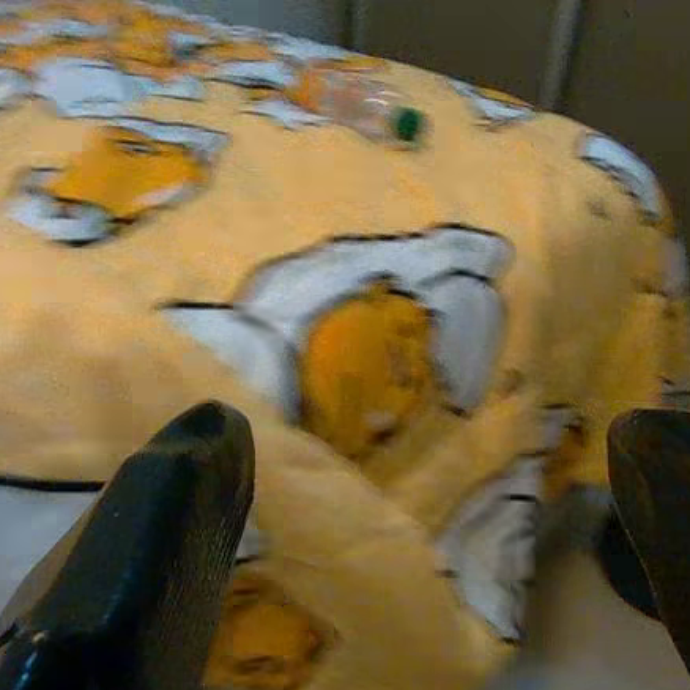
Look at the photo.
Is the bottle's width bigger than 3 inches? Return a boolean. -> false
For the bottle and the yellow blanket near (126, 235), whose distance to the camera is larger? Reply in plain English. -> The bottle is further away.
